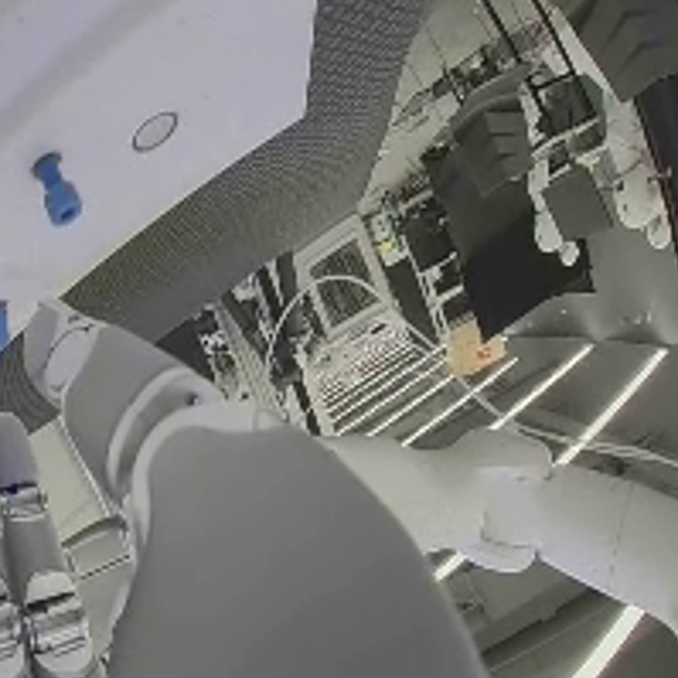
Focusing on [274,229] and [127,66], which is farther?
[274,229]

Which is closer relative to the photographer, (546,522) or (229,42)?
(229,42)

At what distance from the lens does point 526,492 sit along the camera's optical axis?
1.551 ft

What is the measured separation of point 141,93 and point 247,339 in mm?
675

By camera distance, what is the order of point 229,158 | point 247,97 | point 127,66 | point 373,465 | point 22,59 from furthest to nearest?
1. point 373,465
2. point 229,158
3. point 247,97
4. point 127,66
5. point 22,59

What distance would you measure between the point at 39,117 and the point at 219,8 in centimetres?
6.8

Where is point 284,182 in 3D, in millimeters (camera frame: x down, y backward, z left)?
(-104, -388, 39)

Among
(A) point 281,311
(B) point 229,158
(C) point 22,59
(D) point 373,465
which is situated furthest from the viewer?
(A) point 281,311

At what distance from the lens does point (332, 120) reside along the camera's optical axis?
33.4cm

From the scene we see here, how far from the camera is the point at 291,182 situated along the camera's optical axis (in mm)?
400

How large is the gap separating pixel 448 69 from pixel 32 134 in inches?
91.86

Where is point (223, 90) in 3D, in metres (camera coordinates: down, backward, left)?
(-0.091, -0.199, 0.044)

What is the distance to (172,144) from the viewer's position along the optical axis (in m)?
0.207

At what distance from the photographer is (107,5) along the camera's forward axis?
0.116 m

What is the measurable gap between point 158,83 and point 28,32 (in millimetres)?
62

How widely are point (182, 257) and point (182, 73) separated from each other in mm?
231

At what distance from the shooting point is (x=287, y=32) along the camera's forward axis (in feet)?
0.639

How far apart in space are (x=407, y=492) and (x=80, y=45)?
15.93 inches

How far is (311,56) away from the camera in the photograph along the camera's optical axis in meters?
0.236

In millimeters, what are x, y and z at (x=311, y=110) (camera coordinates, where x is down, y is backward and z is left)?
(-116, -295, 10)

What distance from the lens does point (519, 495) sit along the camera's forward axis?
0.472 metres

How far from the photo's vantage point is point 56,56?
11.6 centimetres

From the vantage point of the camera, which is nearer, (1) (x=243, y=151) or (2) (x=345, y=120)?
(1) (x=243, y=151)
